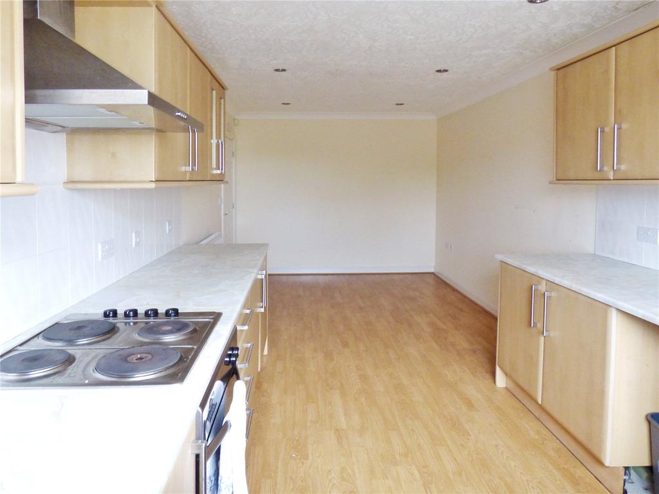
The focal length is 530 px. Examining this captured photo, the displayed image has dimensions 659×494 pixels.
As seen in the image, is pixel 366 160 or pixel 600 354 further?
pixel 366 160

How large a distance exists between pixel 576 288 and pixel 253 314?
169 centimetres

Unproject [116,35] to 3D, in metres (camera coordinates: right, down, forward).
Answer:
(-0.86, -0.85, 2.12)

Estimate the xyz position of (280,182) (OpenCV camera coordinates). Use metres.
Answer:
(-0.73, -0.96, 7.82)

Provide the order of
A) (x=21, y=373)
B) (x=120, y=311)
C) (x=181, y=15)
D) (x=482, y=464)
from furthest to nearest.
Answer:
(x=181, y=15) → (x=482, y=464) → (x=120, y=311) → (x=21, y=373)

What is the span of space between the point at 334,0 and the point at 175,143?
124 centimetres

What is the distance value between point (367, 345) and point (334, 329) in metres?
0.58

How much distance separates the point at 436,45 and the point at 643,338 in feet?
8.29

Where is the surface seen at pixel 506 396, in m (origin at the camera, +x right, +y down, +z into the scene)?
(1.13, 0.96, 3.39)

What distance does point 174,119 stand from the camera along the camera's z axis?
1.87 meters

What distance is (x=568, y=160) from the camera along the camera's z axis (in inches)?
123

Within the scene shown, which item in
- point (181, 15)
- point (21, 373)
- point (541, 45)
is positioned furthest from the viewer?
point (541, 45)

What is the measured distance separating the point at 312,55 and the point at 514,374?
9.10ft

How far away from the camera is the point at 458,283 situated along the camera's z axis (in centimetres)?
675

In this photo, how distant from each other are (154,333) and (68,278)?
567mm

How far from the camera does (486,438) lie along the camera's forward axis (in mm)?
2840

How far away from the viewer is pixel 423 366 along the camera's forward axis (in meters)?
3.98

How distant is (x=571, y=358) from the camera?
8.34 ft

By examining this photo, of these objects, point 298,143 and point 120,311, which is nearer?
point 120,311

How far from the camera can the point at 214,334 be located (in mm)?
1777

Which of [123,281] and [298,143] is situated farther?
[298,143]

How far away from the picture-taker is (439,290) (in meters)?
6.80

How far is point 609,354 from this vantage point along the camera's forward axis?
2230 mm
